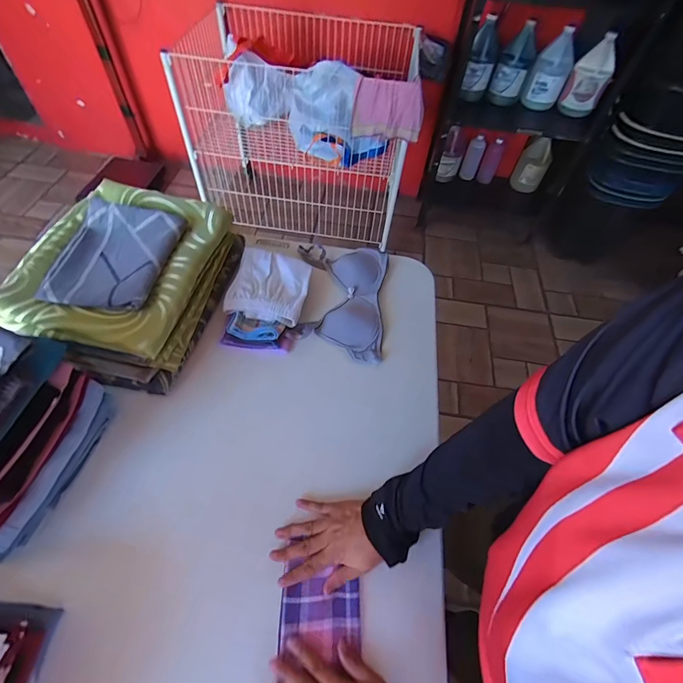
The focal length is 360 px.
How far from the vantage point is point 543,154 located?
170.8 centimetres

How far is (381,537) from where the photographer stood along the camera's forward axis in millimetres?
475

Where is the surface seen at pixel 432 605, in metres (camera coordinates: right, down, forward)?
(0.129, 0.375, 0.517)

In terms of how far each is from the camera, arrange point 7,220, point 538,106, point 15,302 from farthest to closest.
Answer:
point 7,220 > point 538,106 > point 15,302

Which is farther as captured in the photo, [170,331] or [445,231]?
[445,231]

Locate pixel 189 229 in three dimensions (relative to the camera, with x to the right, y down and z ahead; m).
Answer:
(-0.285, -0.211, 0.685)

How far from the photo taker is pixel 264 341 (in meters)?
0.652

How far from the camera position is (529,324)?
5.465ft

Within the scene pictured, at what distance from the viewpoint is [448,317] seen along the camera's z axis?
65.53 inches

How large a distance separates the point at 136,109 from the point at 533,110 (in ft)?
6.547

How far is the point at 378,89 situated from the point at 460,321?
38.08 inches

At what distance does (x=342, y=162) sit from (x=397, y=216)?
628 mm

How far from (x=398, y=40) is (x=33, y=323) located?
5.604ft

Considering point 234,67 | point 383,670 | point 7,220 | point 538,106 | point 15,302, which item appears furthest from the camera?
point 7,220

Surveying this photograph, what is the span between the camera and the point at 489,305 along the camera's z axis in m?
1.723

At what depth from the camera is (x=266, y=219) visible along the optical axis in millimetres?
1819

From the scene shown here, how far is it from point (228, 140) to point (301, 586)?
160.1 cm

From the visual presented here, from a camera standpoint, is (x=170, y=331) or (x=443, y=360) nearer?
(x=170, y=331)

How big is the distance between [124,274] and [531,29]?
1693 millimetres

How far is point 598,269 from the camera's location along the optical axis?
6.194ft

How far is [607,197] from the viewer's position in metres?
1.598

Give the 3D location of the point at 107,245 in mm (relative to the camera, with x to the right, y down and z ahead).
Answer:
(-408, -166, 634)

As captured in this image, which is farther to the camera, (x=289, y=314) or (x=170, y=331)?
(x=289, y=314)
